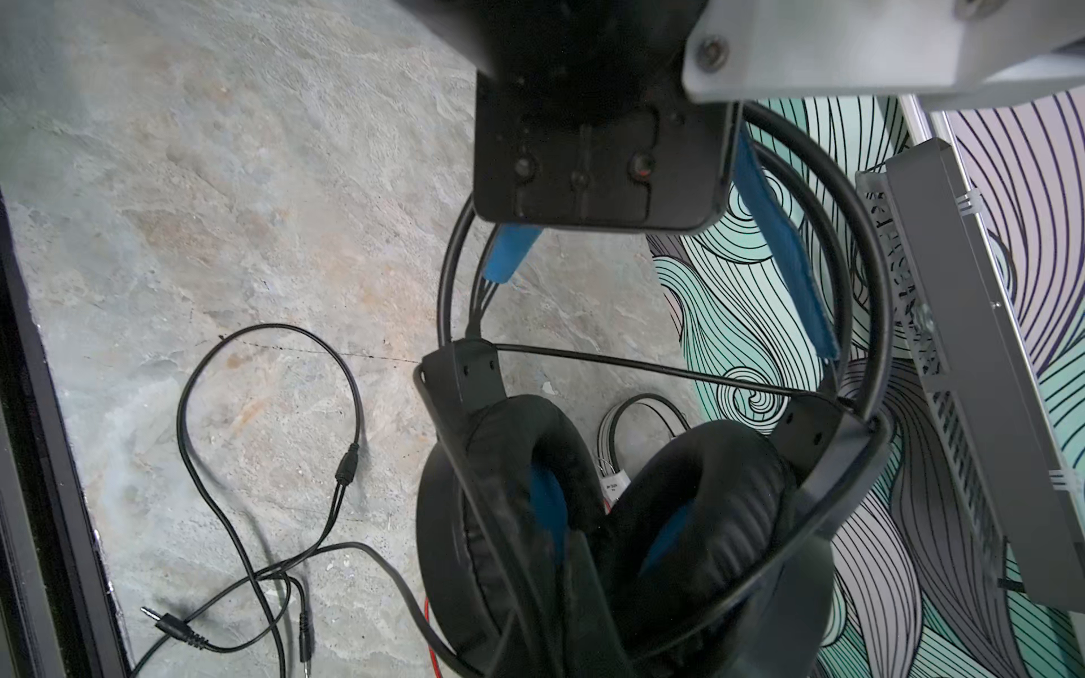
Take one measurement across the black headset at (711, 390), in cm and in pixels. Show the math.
Real span ≈ 17.7 cm
Edge pixels: (419, 390), (884, 390)
Span in pixels = 884 − 419 = 465 px
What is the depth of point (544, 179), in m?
0.100
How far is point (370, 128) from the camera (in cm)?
43.9
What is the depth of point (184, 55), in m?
0.348
